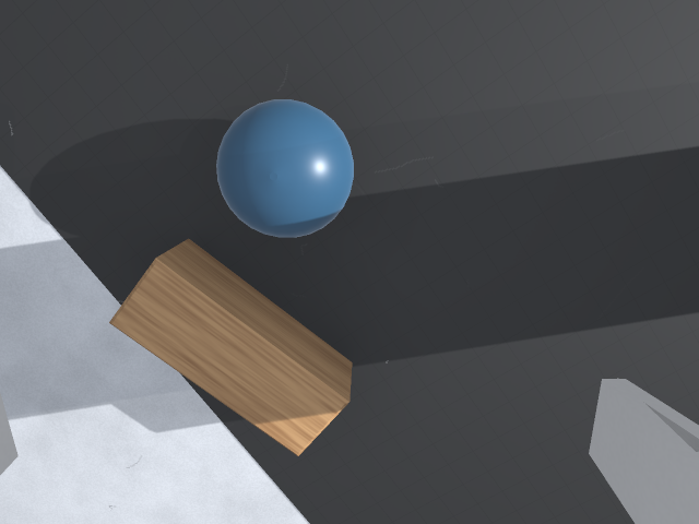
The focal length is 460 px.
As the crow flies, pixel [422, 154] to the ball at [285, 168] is 60 mm.
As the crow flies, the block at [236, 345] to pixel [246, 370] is 10 mm.
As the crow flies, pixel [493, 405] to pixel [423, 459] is 38 mm.
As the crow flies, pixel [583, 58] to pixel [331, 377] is 139 mm.
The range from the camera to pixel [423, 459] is 200 mm.
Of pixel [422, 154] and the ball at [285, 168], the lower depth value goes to the ball at [285, 168].
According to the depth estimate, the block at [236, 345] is 155 mm from the camera.
